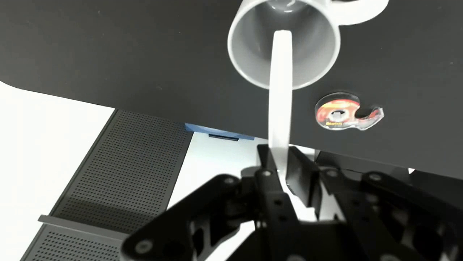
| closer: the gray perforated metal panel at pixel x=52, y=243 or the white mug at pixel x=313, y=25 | The white mug |
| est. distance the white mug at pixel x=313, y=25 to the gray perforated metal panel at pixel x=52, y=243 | 80.8 centimetres |
